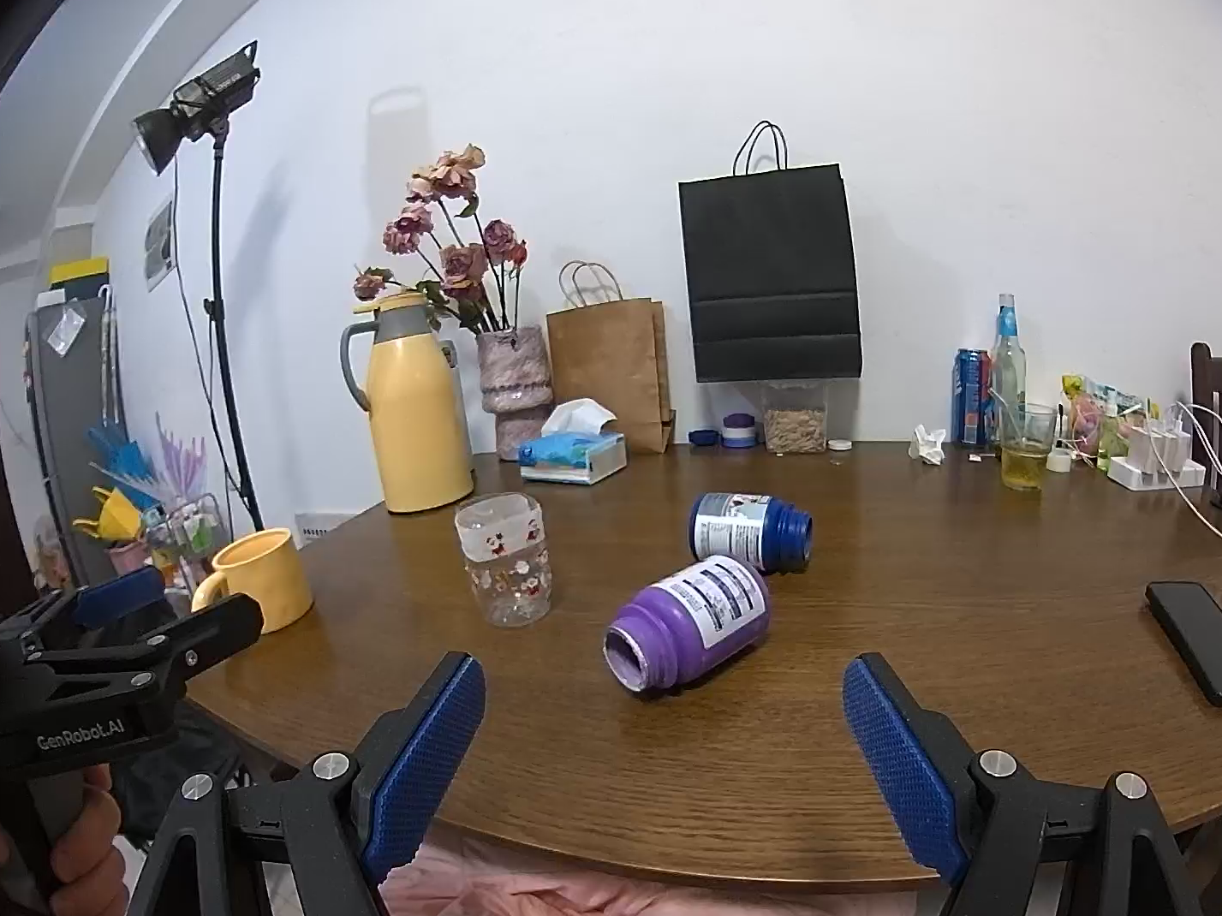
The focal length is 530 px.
The purple bottle at column 692, row 621: how wide? Report lengths in mm.

63

What's the range from the camera to the purple bottle at column 692, row 621? Report lengths in mm.

290

The purple bottle at column 692, row 621 — real length? Report lengths in mm.

109

Estimate how far from the lens the blue bottle at column 749, row 531 is. Report lengths in mm.

418

